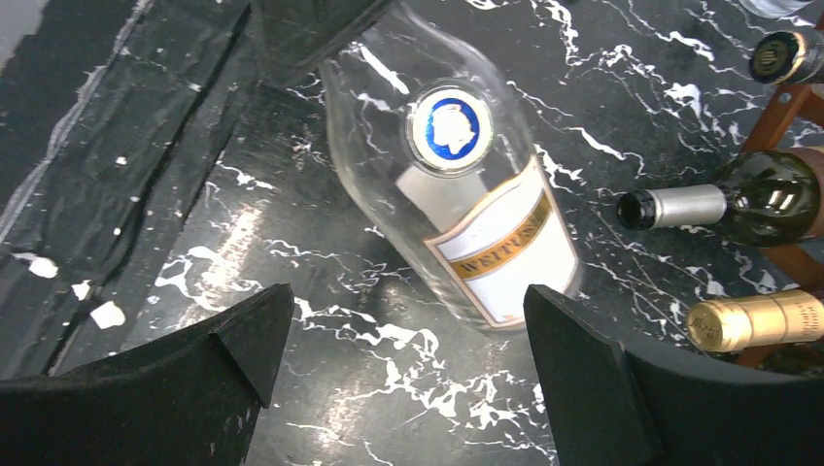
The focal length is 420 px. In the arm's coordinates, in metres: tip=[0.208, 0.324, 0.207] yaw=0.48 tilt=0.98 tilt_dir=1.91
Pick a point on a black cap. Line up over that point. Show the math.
Black cap: at (636, 203)
Where the gripper would land: (357, 283)
Offset right in the picture ~ 0.182 m
Offset up in the picture ~ 0.054 m
Picture right, in the arm's axes = (cos(yaw), sin(yaw)) = (cos(0.48), sin(0.48)) = (0.887, 0.462)
Picture up, in the arm's axes = (-sin(yaw), cos(yaw)) = (-0.462, 0.887)
Move = offset right * picture right + offset up * picture up = 0.182 * (0.887, 0.462) + 0.054 * (-0.462, 0.887) = (0.136, 0.132) m
Target = tip + move = (0.208, 0.324) + (0.136, 0.132) = (0.344, 0.456) m
Distance to move = sqrt(0.136**2 + 0.132**2) = 0.190 m
Lined up to begin with (within 0.02 m)? 0.190 >= 0.02, so no
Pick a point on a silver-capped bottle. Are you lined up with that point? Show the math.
Silver-capped bottle: at (438, 167)
Where the gripper would land: (357, 283)
Offset right in the picture ~ 0.014 m
Offset up in the picture ~ 0.047 m
Picture right, in the arm's axes = (cos(yaw), sin(yaw)) = (cos(0.48), sin(0.48)) = (0.887, 0.462)
Picture up, in the arm's axes = (-sin(yaw), cos(yaw)) = (-0.462, 0.887)
Move = offset right * picture right + offset up * picture up = 0.014 * (0.887, 0.462) + 0.047 * (-0.462, 0.887) = (-0.009, 0.048) m
Target = tip + move = (0.208, 0.324) + (-0.009, 0.048) = (0.199, 0.372) m
Distance to move = sqrt((-0.009)**2 + 0.048**2) = 0.049 m
Lined up (within 0.02 m)? 0.049 >= 0.02, so no
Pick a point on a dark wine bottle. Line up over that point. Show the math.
Dark wine bottle: at (788, 55)
Where the gripper would land: (357, 283)
Offset right in the picture ~ 0.223 m
Offset up in the picture ~ 0.126 m
Picture right, in the arm's axes = (cos(yaw), sin(yaw)) = (cos(0.48), sin(0.48)) = (0.887, 0.462)
Picture up, in the arm's axes = (-sin(yaw), cos(yaw)) = (-0.462, 0.887)
Move = offset right * picture right + offset up * picture up = 0.223 * (0.887, 0.462) + 0.126 * (-0.462, 0.887) = (0.140, 0.215) m
Target = tip + move = (0.208, 0.324) + (0.140, 0.215) = (0.348, 0.539) m
Distance to move = sqrt(0.140**2 + 0.215**2) = 0.257 m
Lined up to begin with (within 0.02 m)? 0.257 >= 0.02, so no
